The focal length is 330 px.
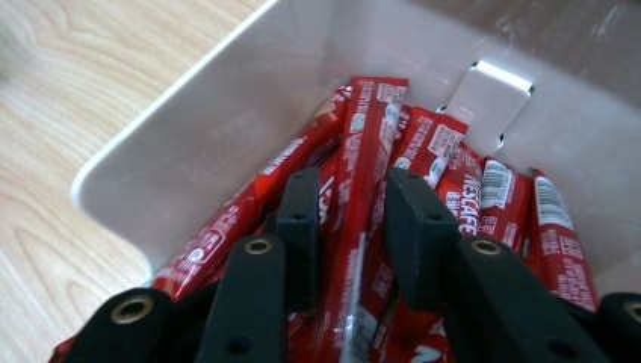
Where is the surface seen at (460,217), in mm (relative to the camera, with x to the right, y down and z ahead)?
(45, 11, 104)

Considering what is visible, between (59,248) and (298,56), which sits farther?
(59,248)

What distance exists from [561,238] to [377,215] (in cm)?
7.5

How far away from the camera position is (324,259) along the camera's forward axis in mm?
82

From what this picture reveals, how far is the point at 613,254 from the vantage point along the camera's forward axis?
0.124 meters

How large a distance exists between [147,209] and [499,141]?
0.482ft

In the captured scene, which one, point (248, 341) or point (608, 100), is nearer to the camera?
point (248, 341)

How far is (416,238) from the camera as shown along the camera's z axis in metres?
0.073

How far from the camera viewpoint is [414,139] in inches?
5.51

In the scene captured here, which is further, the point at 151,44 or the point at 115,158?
the point at 151,44

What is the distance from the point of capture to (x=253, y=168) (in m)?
0.129

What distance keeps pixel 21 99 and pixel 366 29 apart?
243 millimetres

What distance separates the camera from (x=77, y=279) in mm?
172

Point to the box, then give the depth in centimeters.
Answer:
(189,129), 9.0 centimeters

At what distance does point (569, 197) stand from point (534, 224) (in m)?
0.029

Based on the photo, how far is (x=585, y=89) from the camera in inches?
4.48

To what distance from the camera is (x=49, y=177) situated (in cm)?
19.9

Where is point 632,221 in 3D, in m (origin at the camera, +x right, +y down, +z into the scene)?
(0.115, 0.014, 0.120)
